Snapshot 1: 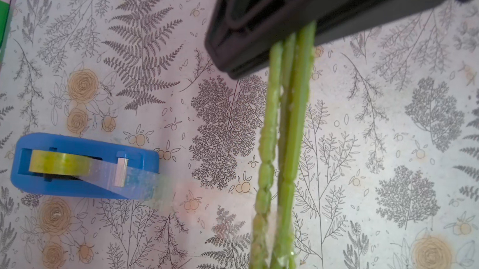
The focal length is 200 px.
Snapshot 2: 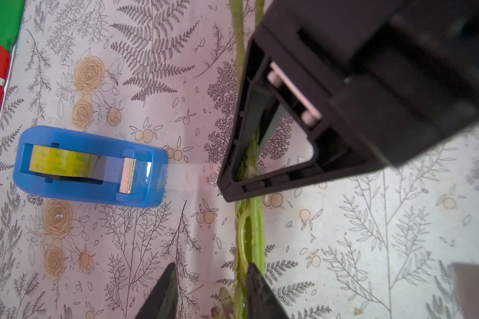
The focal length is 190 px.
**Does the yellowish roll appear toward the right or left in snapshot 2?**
left

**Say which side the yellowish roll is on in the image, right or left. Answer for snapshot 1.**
left

